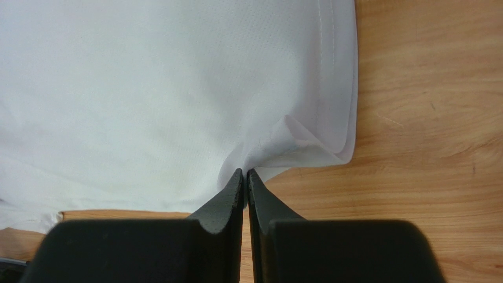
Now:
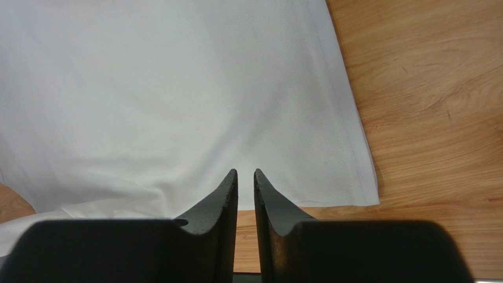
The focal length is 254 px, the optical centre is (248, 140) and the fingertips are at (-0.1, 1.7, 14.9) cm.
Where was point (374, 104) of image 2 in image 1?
[387, 141]
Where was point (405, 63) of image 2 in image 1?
[436, 98]
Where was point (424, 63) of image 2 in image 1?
[460, 103]
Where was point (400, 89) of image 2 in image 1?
[422, 129]
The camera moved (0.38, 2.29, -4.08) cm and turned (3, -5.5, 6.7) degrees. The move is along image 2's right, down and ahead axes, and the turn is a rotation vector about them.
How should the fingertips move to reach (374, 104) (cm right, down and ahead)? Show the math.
In image 1: (387, 141)
Lens distortion: small
Corrected for the turn = (387, 141) rotated by (-3, 5.5, -6.7) degrees = (420, 136)
Parallax in x = 420 - 374 = 46 px
Pixels from centre = 420 - 248 = 172 px
Depth = (focal length × move right - pixels from centre × move ahead) / parallax = (254 × 0.38 - 172 × (-4.08)) / 46 = (96.52 - (-701.76)) / 46 = 798.28 / 46 = 17.4 cm
Right of the camera = (x - centre x) × depth / focal length = (374 - 248) × 17.4 / 254 = 8.6 cm
Down from the camera = (y - centre y) × depth / focal length = (104 - 140) × 17.4 / 254 = -2.5 cm
From the fingertips = (right, down, depth) - fingertips = (8.6, -2.5, 17.4) - (-0.1, 1.7, 14.9) = (8.7, -4.2, 2.5) cm
Would the fingertips close on that exact spot? no
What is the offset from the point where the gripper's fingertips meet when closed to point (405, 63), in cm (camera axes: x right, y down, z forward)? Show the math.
In image 1: (436, 98)
Lens distortion: small
Corrected for the turn = (436, 98) rotated by (-3, 5.5, -6.7) degrees = (468, 84)
Parallax in x = 468 - 405 = 63 px
Pixels from centre = 468 - 248 = 220 px
Depth = (focal length × move right - pixels from centre × move ahead) / parallax = (254 × 0.38 - 220 × (-4.08)) / 63 = (96.52 - (-897.6)) / 63 = 994.12 / 63 = 15.8 cm
Right of the camera ≈ 9.9 cm
Down from the camera ≈ -4.9 cm
From the fingertips = (right, down, depth) - fingertips = (9.9, -4.9, 15.8) - (-0.1, 1.7, 14.9) = (10.0, -6.6, 0.9) cm
Would the fingertips close on that exact spot? no
